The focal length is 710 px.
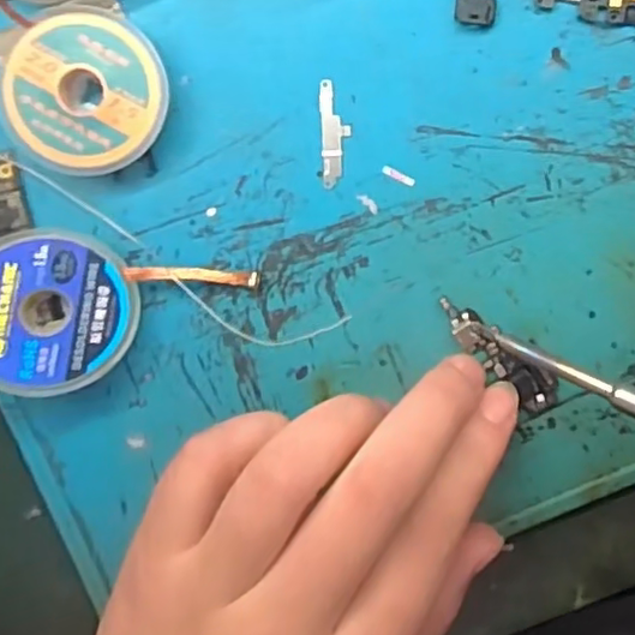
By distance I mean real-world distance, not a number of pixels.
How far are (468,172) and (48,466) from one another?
157mm

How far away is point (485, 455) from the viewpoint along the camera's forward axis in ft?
0.668

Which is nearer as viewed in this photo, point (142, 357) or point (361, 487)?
point (361, 487)

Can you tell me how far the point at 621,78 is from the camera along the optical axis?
0.194m

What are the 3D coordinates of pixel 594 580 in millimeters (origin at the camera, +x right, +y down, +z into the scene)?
(90, 85, 228)

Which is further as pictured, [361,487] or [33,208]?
[33,208]

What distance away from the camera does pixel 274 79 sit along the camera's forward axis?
211 mm

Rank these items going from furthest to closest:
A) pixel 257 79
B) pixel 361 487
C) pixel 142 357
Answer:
pixel 142 357 → pixel 257 79 → pixel 361 487

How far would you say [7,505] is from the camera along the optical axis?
0.253m

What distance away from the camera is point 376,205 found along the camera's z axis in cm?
21.4

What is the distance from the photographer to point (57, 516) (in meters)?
0.248

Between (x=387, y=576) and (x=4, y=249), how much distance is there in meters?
0.138

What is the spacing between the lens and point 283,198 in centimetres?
21.8

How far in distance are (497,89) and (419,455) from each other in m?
0.108

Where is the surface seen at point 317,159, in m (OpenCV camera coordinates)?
(0.001, -0.048, 0.213)

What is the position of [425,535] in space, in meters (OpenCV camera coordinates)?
(0.030, 0.057, 0.194)

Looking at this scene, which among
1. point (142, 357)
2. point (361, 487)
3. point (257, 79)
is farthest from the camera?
point (142, 357)

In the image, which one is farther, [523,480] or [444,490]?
[523,480]

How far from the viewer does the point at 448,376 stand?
8.09 inches

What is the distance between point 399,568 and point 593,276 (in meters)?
0.100

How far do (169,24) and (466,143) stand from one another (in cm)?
9.4

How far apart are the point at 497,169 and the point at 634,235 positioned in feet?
0.156

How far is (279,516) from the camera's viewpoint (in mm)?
184
